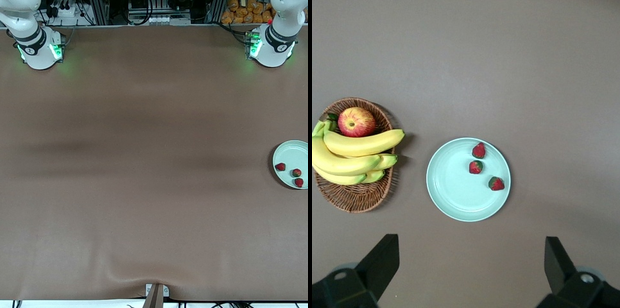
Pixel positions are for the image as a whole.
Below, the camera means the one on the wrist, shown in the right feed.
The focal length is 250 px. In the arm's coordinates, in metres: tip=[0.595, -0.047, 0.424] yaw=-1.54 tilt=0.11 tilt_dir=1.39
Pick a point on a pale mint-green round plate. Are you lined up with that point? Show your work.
Pale mint-green round plate: pixel (454, 192)
Where the gripper would land: (502, 171)
Gap right in the picture ≈ -0.118 m
Gap up in the picture ≈ -0.053 m
Picture right, in the arm's axes = (cos(yaw), sin(yaw)) = (cos(-1.54), sin(-1.54)) = (0.031, -1.000)
Picture up, in the arm's axes = (-sin(yaw), cos(yaw)) = (1.000, 0.031)
Move = gap right * picture right + gap up * picture up = -0.118 * (0.031, -1.000) + (-0.053) * (1.000, 0.031) = (-0.057, 0.116) m
Goal = tip + move = (0.595, -0.047) + (-0.057, 0.116) = (0.538, 0.069) m
Distance to move = sqrt((-0.057)^2 + 0.116^2) = 0.129 m
Lined up (within 0.02 m)? 0.129 >= 0.02, so no
